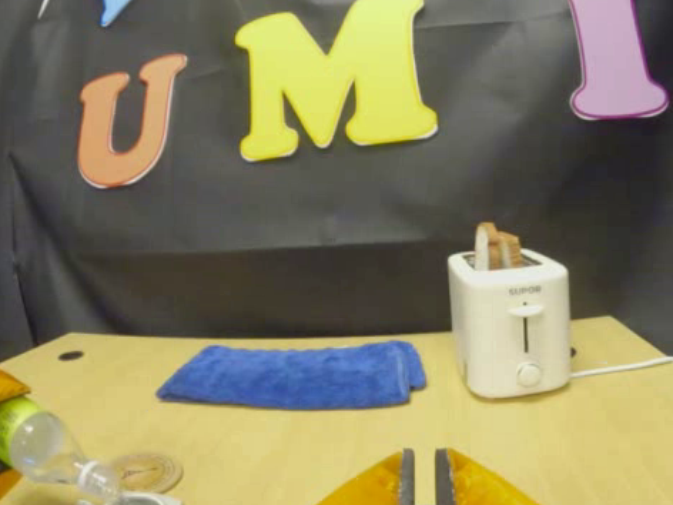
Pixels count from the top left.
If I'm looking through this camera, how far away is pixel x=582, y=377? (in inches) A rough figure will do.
18 in from the camera.

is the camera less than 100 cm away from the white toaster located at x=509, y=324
Yes.

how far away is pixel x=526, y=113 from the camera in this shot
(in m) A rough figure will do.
Maybe 0.60 m.

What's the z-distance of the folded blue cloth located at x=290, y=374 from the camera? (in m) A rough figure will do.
0.60 m, roughly.

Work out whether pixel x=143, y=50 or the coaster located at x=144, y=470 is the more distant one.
It would be pixel x=143, y=50.

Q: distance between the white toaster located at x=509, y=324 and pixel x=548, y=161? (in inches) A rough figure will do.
Estimated: 12 in.

